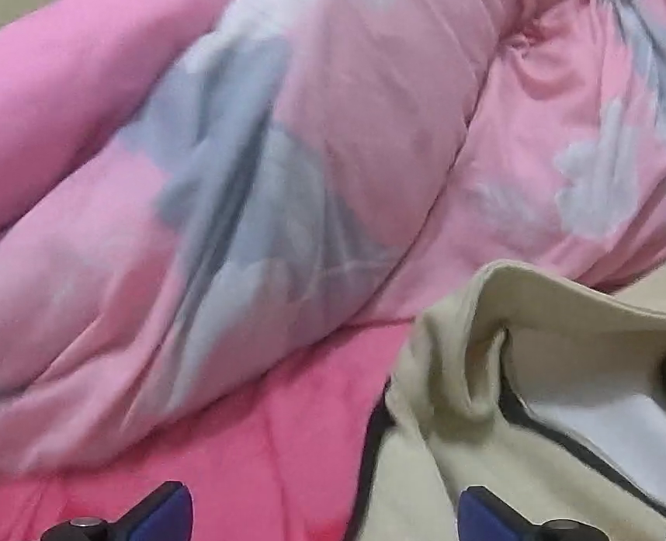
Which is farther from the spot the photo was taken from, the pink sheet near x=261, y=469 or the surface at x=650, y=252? The surface at x=650, y=252.
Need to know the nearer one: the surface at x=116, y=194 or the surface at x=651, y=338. The surface at x=651, y=338.
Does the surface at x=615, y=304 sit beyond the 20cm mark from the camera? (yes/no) Yes.
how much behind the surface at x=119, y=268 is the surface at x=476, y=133 7.7cm.
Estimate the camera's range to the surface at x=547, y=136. 37.6cm.
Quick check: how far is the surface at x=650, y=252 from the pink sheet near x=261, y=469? 27.9cm.
